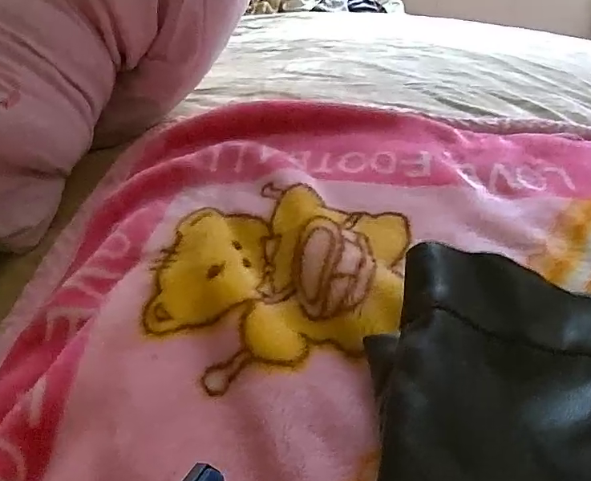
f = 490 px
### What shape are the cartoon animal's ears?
They are rounded.

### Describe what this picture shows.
A pink blanket with a yellow cartoon bear lies on a bed with pale bedding, with a black leather-like item on top of it and a puffy pink item beside it.

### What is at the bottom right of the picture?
It is a black item that looks like leather, with a visible seam.

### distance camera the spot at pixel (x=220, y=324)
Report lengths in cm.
30.0 cm

